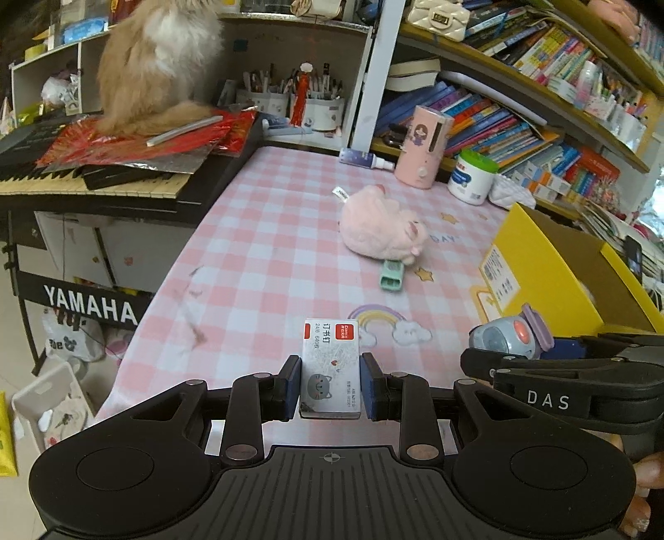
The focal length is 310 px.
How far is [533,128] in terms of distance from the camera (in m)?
0.620

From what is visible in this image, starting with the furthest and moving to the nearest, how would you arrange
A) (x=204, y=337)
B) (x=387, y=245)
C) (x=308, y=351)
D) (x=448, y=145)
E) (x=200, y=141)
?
(x=448, y=145) > (x=200, y=141) > (x=387, y=245) > (x=204, y=337) > (x=308, y=351)

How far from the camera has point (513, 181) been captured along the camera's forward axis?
0.696 metres

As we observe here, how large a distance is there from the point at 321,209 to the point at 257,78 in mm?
514

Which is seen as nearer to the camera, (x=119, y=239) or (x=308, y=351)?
(x=308, y=351)

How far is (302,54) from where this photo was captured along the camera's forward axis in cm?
68.9

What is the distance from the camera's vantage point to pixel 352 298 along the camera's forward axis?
1.072 feet

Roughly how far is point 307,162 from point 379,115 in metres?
0.231

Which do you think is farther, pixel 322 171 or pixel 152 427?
pixel 322 171

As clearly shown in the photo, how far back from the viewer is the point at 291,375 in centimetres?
11.7

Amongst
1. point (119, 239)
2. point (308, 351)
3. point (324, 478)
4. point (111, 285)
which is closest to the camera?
point (324, 478)

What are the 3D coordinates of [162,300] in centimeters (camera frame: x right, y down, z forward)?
(-16.7, 1.3, 27.2)

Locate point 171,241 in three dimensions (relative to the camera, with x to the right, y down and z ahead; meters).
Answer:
(-0.514, -0.145, 0.881)

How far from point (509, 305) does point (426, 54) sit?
1.987ft

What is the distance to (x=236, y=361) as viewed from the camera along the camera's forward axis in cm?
24.5

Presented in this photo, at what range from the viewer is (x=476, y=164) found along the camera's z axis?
546 millimetres

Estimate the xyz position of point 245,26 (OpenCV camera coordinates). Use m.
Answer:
(-0.254, -0.745, 0.630)

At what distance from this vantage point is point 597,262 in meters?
0.391

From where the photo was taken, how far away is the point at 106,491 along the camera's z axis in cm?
3.8

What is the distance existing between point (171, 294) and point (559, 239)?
0.519m

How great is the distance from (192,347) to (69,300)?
80.1 cm

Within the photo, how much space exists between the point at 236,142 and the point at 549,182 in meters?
0.777

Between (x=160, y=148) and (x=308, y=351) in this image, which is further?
(x=160, y=148)
